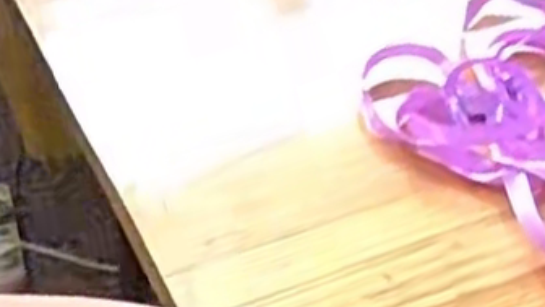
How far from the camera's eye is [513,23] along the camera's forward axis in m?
0.549

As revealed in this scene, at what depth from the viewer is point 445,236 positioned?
0.426 m

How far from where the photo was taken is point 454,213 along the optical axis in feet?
1.433

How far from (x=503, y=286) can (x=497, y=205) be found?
4.8cm

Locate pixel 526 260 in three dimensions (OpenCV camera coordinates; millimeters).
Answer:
(106, 45, 416)

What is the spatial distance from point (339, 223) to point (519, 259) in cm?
7.8

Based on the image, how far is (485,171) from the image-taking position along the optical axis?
1.476ft

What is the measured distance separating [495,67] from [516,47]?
23 mm

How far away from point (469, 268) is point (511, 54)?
147 millimetres

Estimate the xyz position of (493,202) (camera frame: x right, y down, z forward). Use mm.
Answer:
(98, 22, 442)

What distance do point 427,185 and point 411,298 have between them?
71 millimetres

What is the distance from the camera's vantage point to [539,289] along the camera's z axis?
0.404m

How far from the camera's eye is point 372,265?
0.412 meters

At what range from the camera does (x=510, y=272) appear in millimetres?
412

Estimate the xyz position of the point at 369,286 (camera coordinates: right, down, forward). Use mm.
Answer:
(39, 53, 402)

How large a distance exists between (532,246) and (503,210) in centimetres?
2.4

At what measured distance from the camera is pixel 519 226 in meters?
0.430

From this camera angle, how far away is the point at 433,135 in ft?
1.506
